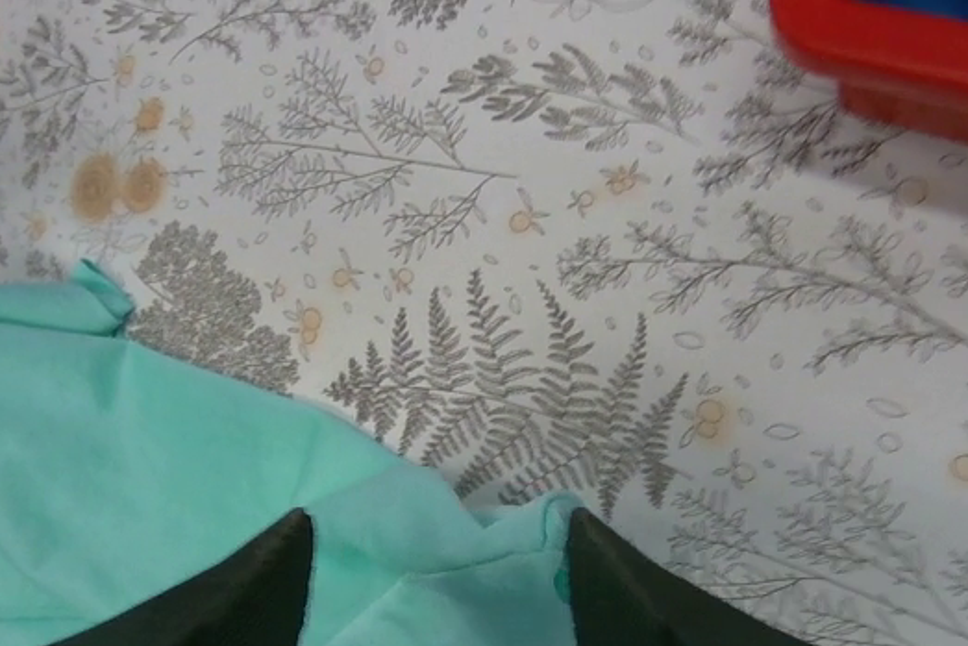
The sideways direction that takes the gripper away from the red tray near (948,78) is left.
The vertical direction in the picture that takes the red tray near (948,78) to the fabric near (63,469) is down.
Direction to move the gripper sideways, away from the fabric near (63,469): right.
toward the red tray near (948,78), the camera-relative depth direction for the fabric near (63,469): closer
